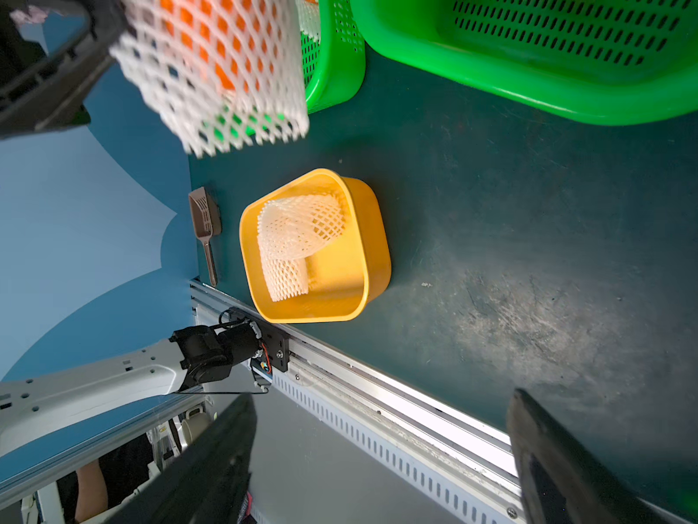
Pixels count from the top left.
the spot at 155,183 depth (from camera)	72.4 centimetres
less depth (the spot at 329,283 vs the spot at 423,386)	the spot at 423,386
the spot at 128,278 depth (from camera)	72.8 centimetres
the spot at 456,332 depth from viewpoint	31.9 centimetres
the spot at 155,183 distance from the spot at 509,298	78.1 centimetres
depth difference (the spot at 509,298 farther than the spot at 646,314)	6.8 centimetres
